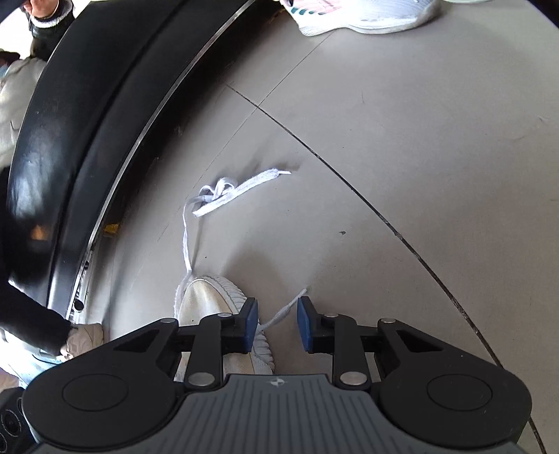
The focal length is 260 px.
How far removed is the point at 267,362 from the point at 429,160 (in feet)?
0.596

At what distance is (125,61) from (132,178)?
1.599 feet

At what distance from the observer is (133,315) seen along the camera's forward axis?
406mm

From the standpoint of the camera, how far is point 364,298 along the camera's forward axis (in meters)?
0.155

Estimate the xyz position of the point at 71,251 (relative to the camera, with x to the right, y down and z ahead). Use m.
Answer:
(-0.525, 0.022, 0.494)

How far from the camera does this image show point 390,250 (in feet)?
0.504

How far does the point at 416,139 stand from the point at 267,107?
0.228 metres

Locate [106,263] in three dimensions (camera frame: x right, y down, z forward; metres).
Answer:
(-0.592, 0.070, 0.732)

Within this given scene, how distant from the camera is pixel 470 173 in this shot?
129mm

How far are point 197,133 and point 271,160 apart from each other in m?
0.300

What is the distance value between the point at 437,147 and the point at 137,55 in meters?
0.472

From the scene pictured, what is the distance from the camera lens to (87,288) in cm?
94.7

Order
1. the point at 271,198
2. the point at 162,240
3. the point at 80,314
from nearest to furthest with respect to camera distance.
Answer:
the point at 271,198
the point at 162,240
the point at 80,314

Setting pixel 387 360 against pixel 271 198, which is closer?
pixel 387 360

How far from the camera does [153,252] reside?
16.51 inches

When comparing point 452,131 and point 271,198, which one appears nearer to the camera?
point 452,131

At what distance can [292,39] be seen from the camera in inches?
14.02

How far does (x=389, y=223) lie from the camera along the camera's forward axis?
0.160 m

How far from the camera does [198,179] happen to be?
0.388 meters

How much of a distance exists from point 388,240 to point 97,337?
27.80 inches

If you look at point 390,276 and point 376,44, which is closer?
point 390,276

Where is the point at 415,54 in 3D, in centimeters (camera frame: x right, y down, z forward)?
(13.5, -19.0, 18.5)

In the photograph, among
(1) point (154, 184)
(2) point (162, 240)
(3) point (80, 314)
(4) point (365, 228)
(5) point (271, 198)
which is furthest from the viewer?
(3) point (80, 314)
